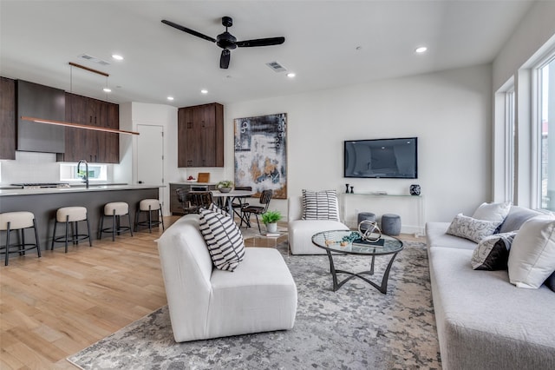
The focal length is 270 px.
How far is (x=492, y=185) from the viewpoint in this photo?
14.6ft

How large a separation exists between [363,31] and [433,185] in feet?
9.74

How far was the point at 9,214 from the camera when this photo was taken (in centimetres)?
346

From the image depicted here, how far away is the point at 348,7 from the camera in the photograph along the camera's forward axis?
2945 mm

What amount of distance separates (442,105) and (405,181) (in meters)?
1.45

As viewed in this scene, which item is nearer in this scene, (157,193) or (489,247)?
(489,247)

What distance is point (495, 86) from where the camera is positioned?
424 cm

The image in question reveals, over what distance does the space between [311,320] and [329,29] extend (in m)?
3.25

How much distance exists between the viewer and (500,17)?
314cm

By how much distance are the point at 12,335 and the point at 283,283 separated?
1930 millimetres

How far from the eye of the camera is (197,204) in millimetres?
5020

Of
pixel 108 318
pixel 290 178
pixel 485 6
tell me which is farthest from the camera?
pixel 290 178

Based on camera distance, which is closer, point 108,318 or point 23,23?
point 108,318

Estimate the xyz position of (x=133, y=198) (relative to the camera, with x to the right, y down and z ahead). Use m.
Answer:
(-2.79, 0.26, 5.29)

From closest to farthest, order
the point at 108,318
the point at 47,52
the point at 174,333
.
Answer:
the point at 174,333 → the point at 108,318 → the point at 47,52

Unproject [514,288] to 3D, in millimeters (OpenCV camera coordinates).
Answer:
(1435, 627, 1654)

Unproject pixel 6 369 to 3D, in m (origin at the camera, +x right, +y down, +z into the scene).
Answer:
(-1.56, 1.06, 1.58)

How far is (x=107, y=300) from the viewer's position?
2.42m

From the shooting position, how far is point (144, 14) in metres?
3.07

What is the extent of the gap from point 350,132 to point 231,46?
3166 millimetres

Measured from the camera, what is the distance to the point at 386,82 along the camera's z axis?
522 centimetres

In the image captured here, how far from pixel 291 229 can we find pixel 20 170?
574cm

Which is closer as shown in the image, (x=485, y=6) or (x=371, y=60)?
(x=485, y=6)
